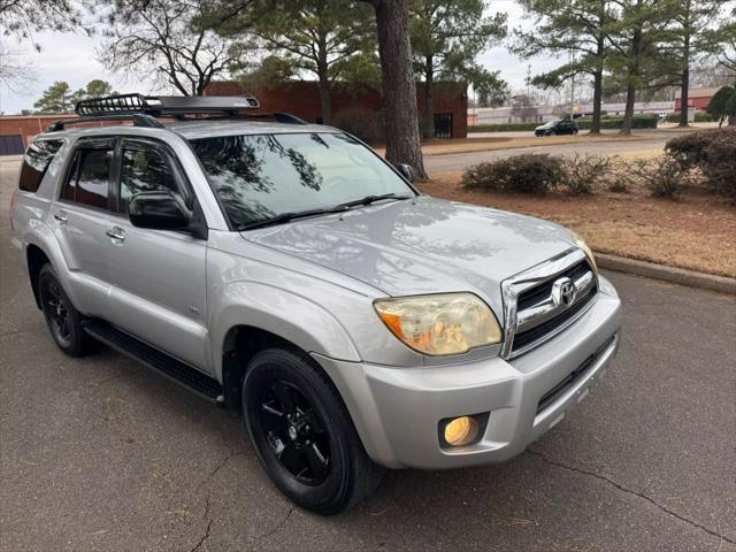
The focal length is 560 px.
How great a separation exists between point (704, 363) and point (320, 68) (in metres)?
32.8

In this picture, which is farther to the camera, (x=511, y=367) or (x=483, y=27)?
(x=483, y=27)

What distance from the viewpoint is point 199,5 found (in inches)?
466

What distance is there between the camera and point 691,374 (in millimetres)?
3834

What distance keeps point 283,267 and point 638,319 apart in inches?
142

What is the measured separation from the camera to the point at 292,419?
259cm

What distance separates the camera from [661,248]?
255 inches

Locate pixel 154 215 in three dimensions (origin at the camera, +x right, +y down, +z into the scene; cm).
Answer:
(-105, -30, 276)

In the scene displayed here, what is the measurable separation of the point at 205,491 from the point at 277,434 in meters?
0.48

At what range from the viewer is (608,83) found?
42.2 m

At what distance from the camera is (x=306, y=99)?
38.8m

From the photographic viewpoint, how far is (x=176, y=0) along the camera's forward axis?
11531 mm

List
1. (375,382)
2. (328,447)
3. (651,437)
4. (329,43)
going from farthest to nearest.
1. (329,43)
2. (651,437)
3. (328,447)
4. (375,382)

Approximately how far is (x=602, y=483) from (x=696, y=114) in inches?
3279

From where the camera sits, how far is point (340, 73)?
3381cm

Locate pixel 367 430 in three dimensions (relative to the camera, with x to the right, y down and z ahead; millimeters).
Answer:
(-2, 604, 2186)

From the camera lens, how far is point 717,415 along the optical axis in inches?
131

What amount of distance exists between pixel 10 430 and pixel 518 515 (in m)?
2.98

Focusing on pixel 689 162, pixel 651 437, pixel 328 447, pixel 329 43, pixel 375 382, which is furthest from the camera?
pixel 329 43

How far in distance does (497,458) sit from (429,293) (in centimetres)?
70

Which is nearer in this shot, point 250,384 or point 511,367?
point 511,367

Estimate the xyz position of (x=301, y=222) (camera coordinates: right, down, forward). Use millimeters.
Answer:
(-351, -284, 2973)

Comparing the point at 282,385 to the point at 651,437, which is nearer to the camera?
the point at 282,385
